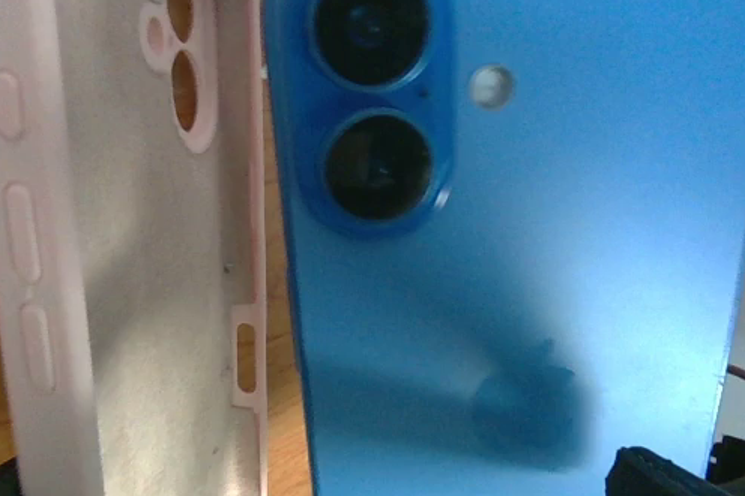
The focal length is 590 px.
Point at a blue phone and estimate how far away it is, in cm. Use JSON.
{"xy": [523, 95], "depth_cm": 8.0}
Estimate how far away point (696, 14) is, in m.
0.077
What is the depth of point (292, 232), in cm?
8.6
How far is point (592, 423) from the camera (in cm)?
9.8
